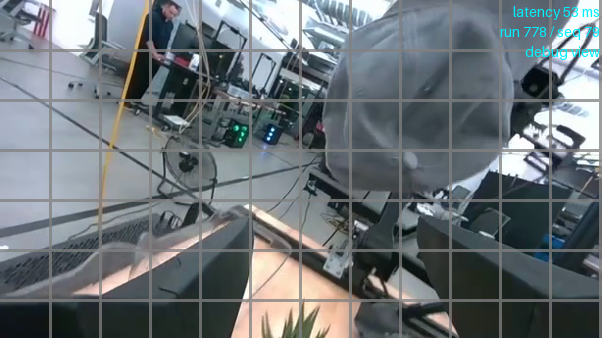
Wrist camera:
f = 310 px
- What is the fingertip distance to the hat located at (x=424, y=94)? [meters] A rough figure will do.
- 0.19 m.
